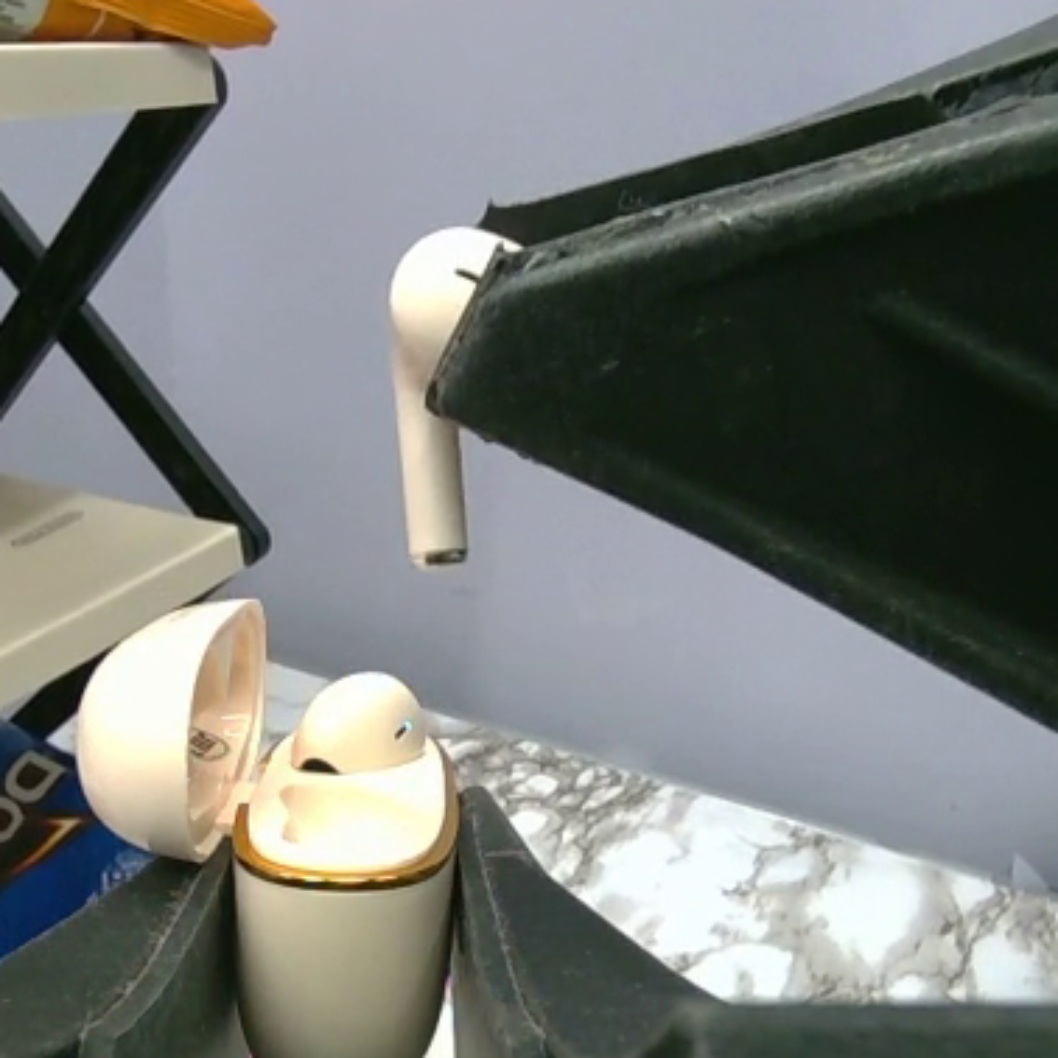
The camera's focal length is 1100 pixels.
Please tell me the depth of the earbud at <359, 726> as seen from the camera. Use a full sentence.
Looking through the camera, the earbud at <359, 726> is about 128 mm away.
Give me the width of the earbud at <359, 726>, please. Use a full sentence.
The span of the earbud at <359, 726> from edge to edge is 15 mm.
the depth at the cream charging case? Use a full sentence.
The depth of the cream charging case is 105 mm.
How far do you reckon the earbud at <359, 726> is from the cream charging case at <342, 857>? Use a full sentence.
The cream charging case at <342, 857> lies at a distance from the earbud at <359, 726> of about 26 mm.
